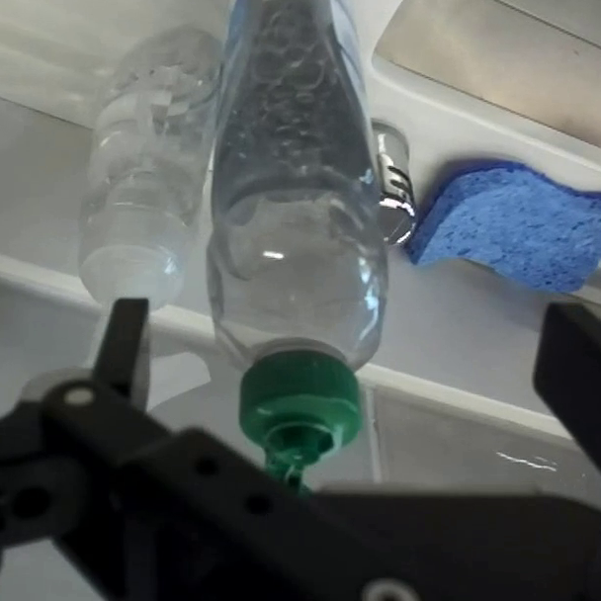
> Please tell me the depth of the bottle @ (298,259) as seen from the camera.
0.193 m
> Please tell me the depth of the green cap as seen from the camera.
0.170 m
> Please tell me the depth of the blue sponge @ (508,219) as seen from the camera.
0.398 m
> Is the breadth of the green cap smaller than 0.01 m?
no
> how far between the bottle @ (298,259) and the blue sponge @ (508,219)
0.250 m
